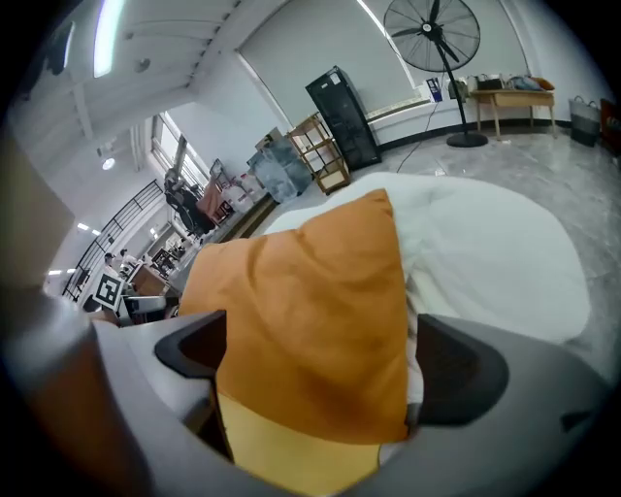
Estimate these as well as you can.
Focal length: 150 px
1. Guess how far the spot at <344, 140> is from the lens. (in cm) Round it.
Looks like 135 cm.
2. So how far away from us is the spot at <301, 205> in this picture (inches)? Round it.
65 in from the camera.
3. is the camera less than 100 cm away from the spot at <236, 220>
No.
